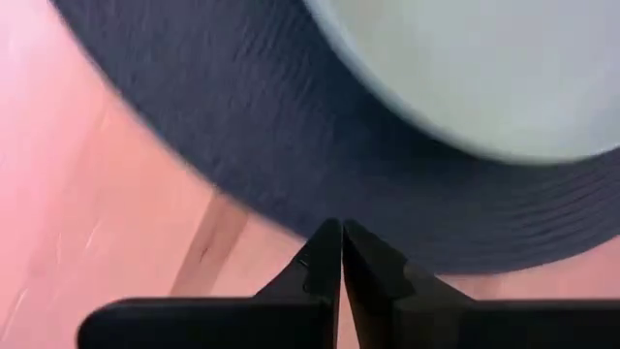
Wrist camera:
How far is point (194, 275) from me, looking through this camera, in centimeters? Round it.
The depth is 12 cm.
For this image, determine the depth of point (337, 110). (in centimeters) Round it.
Approximately 12 cm.
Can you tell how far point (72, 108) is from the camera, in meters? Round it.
Somewhere near 0.10 m.
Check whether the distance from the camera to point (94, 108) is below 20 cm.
Yes
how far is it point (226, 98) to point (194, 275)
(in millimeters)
Around 67 mm.
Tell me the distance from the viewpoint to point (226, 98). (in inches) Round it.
Close to 4 in.
